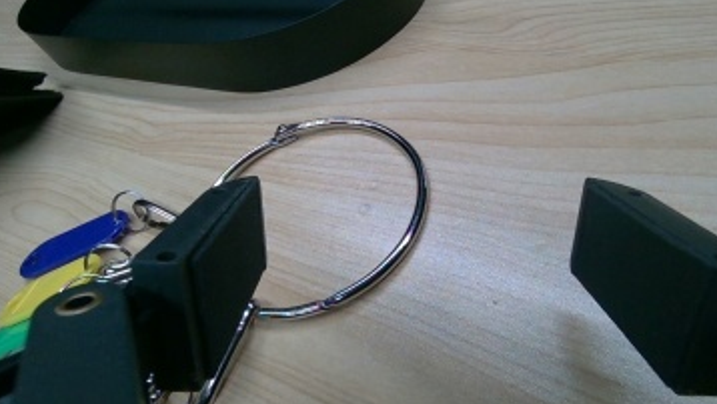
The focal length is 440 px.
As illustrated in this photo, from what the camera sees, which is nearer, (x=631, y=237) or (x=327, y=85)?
(x=631, y=237)

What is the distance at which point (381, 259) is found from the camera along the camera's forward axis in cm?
14.1

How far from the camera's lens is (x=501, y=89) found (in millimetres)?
168

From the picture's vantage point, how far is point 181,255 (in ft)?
0.224

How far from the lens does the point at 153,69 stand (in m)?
0.237

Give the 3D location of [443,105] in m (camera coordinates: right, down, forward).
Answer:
(0.035, -0.039, 0.173)

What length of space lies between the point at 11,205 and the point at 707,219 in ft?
0.944

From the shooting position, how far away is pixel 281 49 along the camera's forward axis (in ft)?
0.633

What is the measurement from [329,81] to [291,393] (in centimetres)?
13.7

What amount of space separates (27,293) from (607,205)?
20.1cm

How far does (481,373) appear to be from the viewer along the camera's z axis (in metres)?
0.113

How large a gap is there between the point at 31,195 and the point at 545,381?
0.242 meters

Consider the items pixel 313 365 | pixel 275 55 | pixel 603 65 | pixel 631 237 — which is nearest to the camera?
pixel 631 237

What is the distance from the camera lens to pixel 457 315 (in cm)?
12.3

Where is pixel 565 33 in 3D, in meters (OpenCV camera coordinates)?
(0.088, -0.072, 0.176)

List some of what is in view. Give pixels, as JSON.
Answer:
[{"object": "ring", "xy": [359, 219]}]

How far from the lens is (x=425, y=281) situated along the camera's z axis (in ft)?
0.433

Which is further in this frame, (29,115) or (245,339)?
(29,115)
